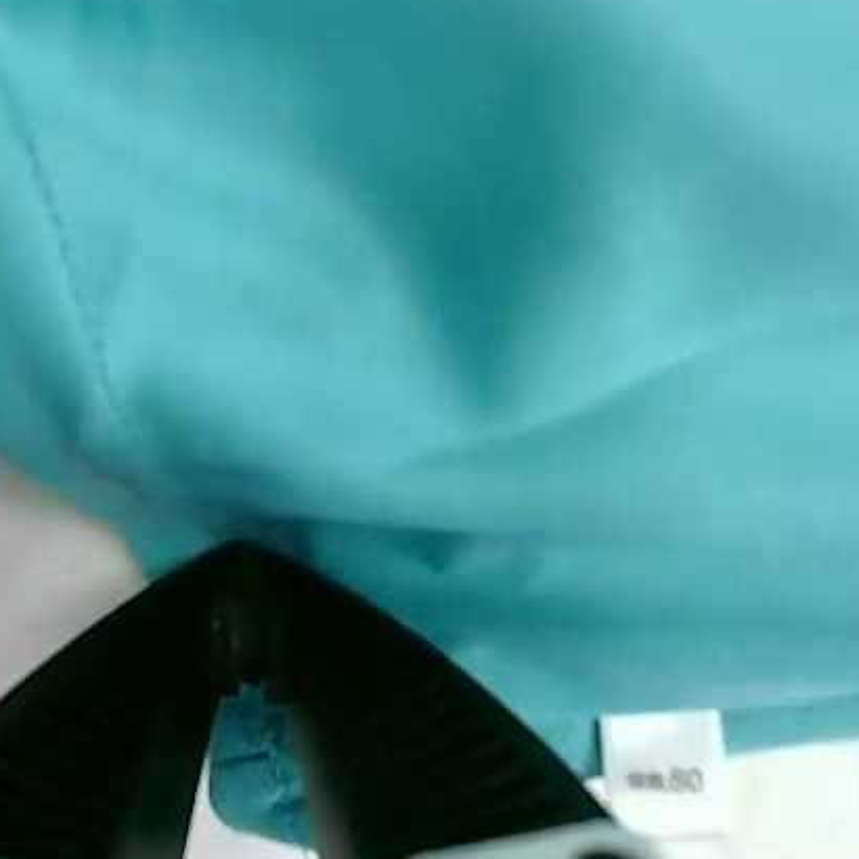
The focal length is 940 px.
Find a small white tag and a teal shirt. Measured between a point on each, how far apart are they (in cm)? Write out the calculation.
Small white tag: at (675, 786), depth: about 13.7 cm
Teal shirt: at (522, 281), depth: about 12.1 cm
Difference in the image plane: about 7.5 cm
Depth difference = 13.7 - 12.1 = 1.6 cm
Total distance = sqrt(difference in the image plane^2 + depth difference^2) = sqrt(7.5^2 + 1.6^2) = 7.7 cm
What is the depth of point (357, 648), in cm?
11.0
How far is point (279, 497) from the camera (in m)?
0.13
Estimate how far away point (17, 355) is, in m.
0.12
